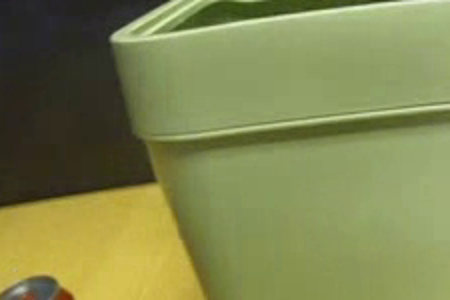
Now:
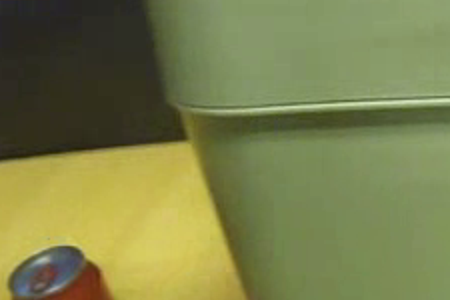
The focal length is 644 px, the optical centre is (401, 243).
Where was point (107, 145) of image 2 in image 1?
[60, 193]
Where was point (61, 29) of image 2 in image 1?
[13, 82]
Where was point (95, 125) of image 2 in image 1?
[47, 172]
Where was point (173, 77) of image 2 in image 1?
[139, 111]
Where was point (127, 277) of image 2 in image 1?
out of view
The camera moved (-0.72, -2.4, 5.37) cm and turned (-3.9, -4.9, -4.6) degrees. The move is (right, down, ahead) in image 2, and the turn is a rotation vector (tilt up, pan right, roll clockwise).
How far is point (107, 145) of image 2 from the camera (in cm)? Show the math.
Same point in image 1: (60, 193)
Lens distortion: too large to triangulate
Depth ≈ 72.5 cm
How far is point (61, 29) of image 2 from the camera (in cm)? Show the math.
Same point in image 1: (13, 82)
Lens distortion: too large to triangulate
Depth ≈ 57.8 cm
